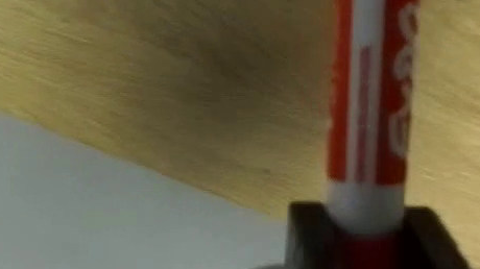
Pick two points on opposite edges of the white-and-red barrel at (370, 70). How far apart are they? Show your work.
Actual size: about 1.5 cm
Endpoints: (332, 68), (412, 74)
Size in pixels = sqrt((412 - 332)^2 + (74 - 68)^2) = 80 px
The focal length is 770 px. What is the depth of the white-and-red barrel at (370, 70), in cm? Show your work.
Depth = focal length * actual size / size in pixels = 770 * 1.5 / 80 = 14.4 cm
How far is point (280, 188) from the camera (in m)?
0.482
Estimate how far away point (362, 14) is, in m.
0.144
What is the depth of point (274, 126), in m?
0.449
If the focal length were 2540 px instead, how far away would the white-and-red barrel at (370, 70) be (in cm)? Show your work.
Depth = focal length * actual size / size in pixels = 2540 * 1.5 / 80 = 47.6 cm
